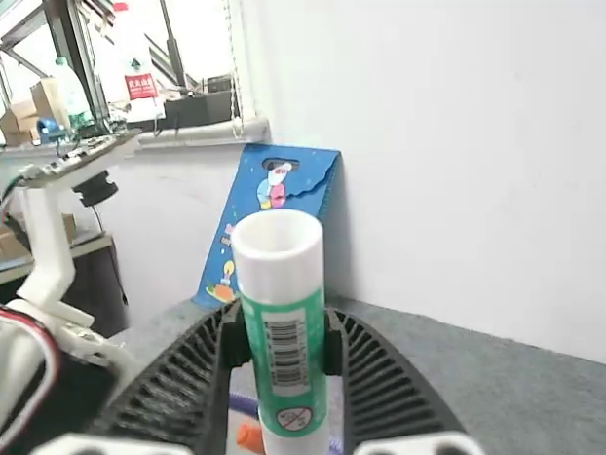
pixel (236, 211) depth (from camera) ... 70 centimetres
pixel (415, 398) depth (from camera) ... 9 centimetres
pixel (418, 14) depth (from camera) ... 47 centimetres
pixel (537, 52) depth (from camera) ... 40 centimetres
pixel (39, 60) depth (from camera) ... 194 centimetres
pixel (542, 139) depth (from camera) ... 42 centimetres
